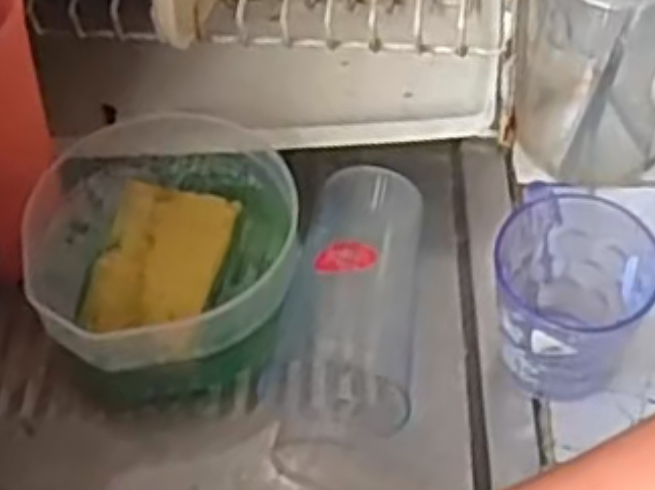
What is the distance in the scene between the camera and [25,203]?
0.623m

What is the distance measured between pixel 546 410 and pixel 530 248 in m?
0.083

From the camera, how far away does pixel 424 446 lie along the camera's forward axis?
59.5 cm

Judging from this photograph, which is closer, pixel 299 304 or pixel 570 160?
pixel 299 304

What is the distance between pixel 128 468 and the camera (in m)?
0.615

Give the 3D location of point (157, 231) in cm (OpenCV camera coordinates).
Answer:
(-9.3, -0.8, 64.2)

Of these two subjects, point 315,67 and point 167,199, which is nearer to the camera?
point 167,199

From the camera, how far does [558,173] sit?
691 mm

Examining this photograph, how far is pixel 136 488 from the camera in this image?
23.98 inches

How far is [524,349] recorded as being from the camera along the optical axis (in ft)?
1.845

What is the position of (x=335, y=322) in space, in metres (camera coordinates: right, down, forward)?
(0.004, 0.040, 0.614)

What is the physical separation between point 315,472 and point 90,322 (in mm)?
138

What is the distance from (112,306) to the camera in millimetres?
610

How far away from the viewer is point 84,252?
0.653 m

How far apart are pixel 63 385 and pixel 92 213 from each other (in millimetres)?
96

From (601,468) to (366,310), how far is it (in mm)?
231

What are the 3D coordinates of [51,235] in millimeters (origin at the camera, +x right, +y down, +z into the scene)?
(-153, -5, 655)

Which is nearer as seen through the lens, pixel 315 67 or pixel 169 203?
pixel 169 203

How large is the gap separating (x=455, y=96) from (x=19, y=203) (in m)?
0.255

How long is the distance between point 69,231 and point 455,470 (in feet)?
0.814

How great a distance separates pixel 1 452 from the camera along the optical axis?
2.045 ft
